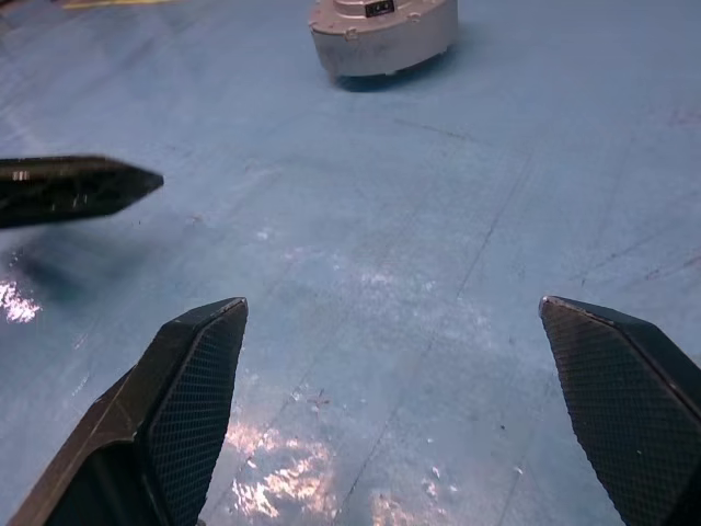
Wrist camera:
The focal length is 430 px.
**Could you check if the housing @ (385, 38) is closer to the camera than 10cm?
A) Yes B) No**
B) No

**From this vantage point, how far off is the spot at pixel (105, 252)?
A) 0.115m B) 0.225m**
B) 0.225m

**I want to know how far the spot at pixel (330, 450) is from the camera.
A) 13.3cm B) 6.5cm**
A) 13.3cm

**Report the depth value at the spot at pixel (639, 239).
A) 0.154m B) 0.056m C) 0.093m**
A) 0.154m

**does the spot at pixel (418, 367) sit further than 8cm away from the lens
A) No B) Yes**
B) Yes

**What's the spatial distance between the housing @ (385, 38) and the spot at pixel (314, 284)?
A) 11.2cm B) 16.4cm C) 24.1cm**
B) 16.4cm

